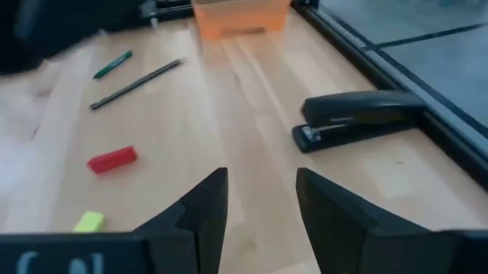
Is the claim 'the red crayon is not on the right side of the photo' correct?
Yes
To drag the red crayon away from the centre of the photo, which way should it be pulled, right or left?
Left
If the arm reached for the image centre instead of the black pen at (x=95, y=106), which way would it need to shift to reach the black pen at (x=95, y=106), left or right?
Left
Starting at the middle of the photo, does the path to the yellow eraser head away from or towards the left border?
Towards
